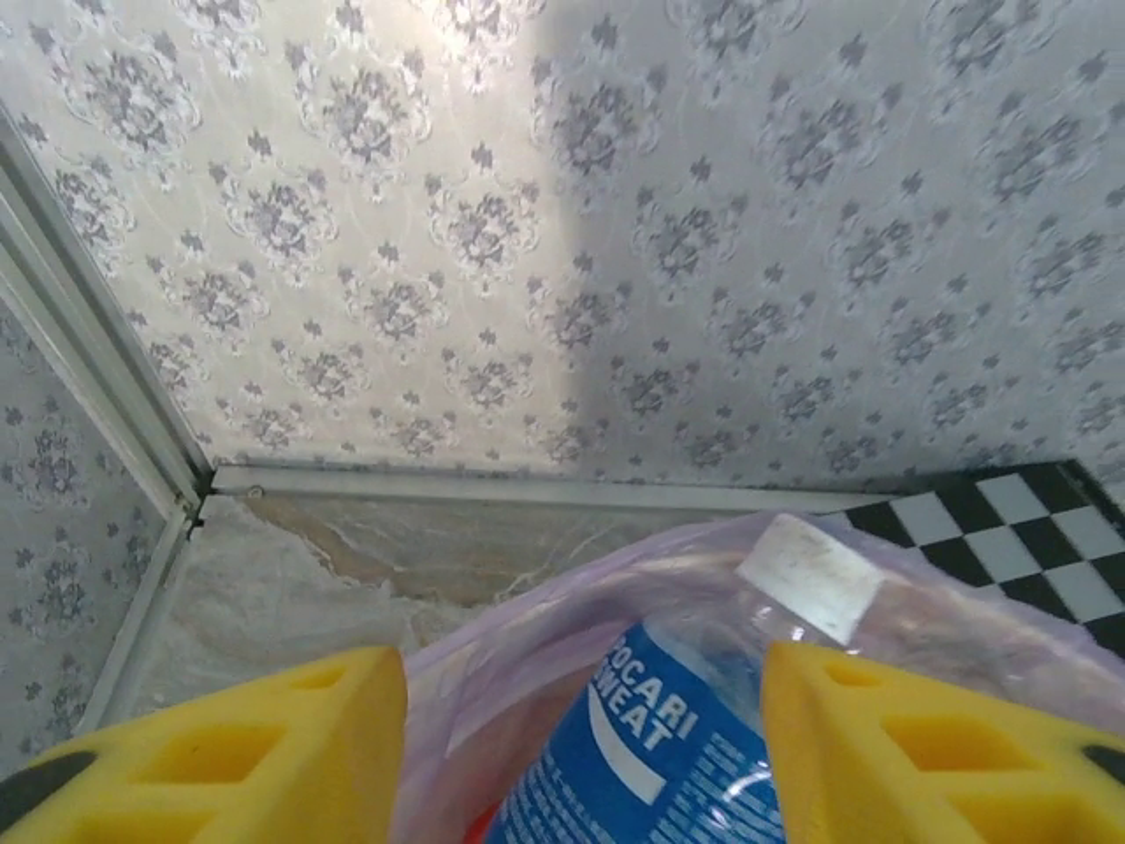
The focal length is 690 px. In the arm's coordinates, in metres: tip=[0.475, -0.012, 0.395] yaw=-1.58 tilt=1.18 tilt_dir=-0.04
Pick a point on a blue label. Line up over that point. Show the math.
Blue label: pixel (645, 760)
Spot straight below the gripper: (552, 826)
Offset right in the picture ≈ 0.020 m
Offset up in the picture ≈ 0.010 m
Picture right, in the arm's axes = (cos(yaw), sin(yaw)) = (cos(-1.58), sin(-1.58)) = (-0.009, -1.000)
Picture up, in the arm's axes = (-sin(yaw), cos(yaw)) = (1.000, -0.009)
Move = offset right × picture right + offset up × picture up = 0.020 × (-0.009, -1.000) + 0.010 × (1.000, -0.009) = (0.010, -0.020) m
New position = tip + move = (0.475, -0.012) + (0.010, -0.020) = (0.485, -0.032) m
Length of the move = √(0.010² + (-0.020)²) = 0.022 m
Lined up before the move (within 0.02 m)? 0.022 ≥ 0.02, so no
